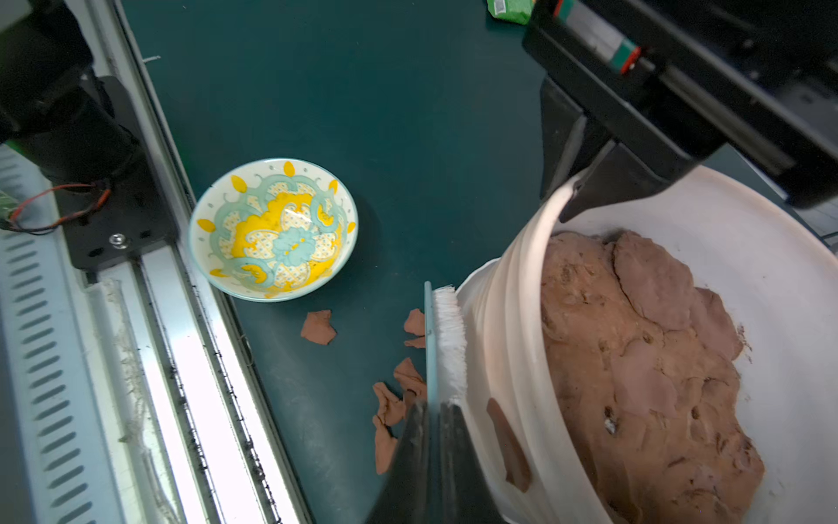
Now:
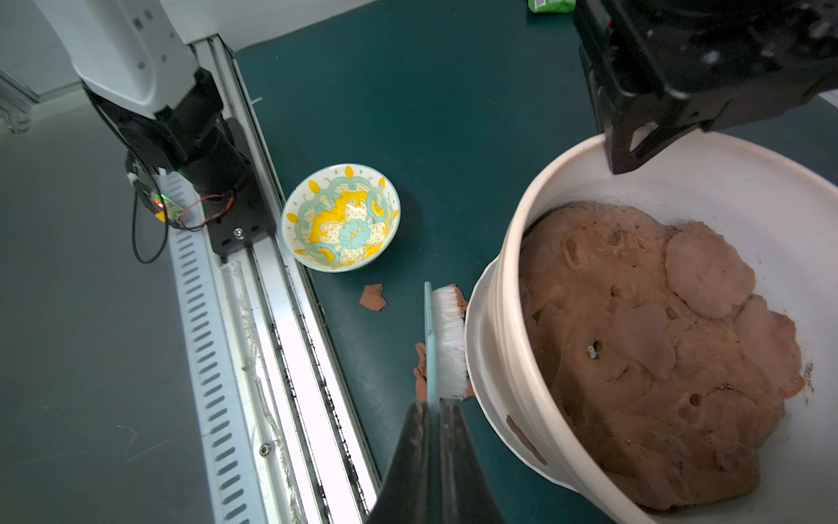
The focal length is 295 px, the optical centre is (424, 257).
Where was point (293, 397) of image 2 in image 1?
[204, 469]
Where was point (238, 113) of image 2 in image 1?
[122, 72]
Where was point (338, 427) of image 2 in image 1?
[270, 502]
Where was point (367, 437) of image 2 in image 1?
[311, 513]
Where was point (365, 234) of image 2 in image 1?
[308, 247]
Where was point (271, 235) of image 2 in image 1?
[172, 243]
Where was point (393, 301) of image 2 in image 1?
[344, 331]
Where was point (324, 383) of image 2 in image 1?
[249, 444]
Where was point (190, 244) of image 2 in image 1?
[30, 253]
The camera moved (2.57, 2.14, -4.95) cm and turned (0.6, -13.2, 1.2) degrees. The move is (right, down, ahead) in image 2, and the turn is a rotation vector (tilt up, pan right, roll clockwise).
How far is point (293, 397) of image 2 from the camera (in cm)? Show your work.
Same point in image 1: (204, 469)
Lens distortion: small, but non-square pixels can throw off triangulation
Depth by eye ≈ 30.0 cm
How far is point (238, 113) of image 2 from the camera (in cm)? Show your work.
Same point in image 1: (122, 72)
Lens distortion: small, but non-square pixels can throw off triangulation
Depth by eye ≈ 45.6 cm
